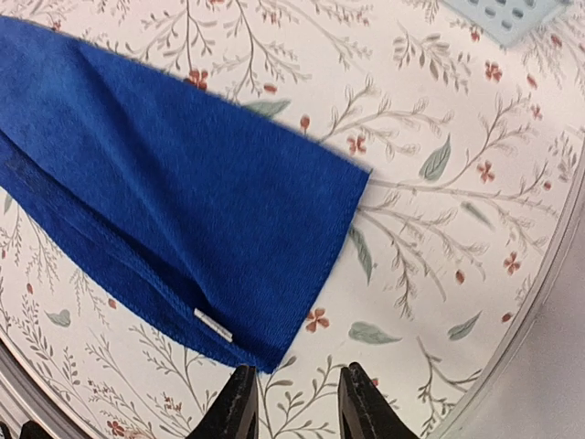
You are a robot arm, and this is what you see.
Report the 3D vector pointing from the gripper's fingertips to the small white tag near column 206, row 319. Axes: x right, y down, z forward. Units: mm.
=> [-52, 6, 75]
